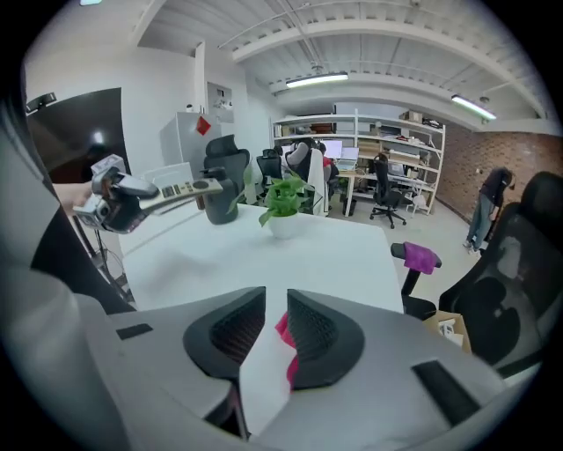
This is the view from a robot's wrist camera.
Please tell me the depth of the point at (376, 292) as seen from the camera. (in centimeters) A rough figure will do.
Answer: It's roughly 22 centimeters from the lens.
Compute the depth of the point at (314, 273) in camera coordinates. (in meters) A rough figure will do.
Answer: Looks like 0.28 meters.
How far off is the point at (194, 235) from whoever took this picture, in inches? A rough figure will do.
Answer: 17 inches, roughly.
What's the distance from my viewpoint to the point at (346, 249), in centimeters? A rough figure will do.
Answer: Its depth is about 35 centimeters.
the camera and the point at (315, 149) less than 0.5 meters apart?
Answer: No.
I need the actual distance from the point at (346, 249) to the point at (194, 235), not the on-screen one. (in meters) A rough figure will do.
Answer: They're about 0.51 meters apart.
